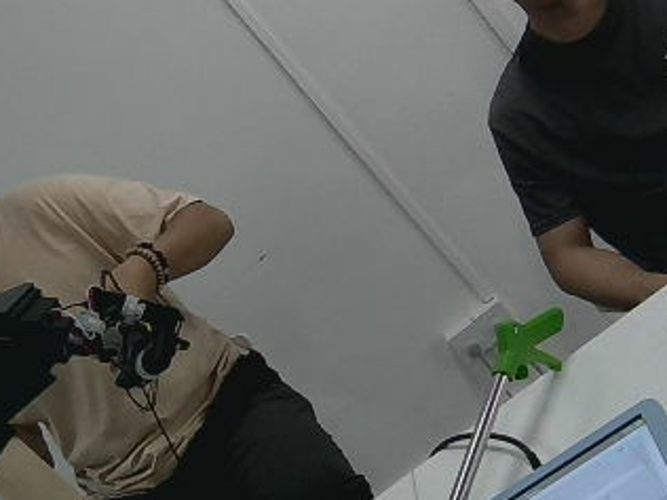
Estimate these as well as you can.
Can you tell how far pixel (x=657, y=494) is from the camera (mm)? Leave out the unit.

885

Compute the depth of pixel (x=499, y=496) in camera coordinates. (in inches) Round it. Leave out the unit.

41

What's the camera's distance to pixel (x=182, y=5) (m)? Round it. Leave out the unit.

2.29

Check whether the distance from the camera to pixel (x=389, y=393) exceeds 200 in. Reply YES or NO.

NO

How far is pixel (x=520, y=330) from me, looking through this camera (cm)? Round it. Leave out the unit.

118

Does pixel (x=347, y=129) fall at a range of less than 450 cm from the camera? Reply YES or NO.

YES

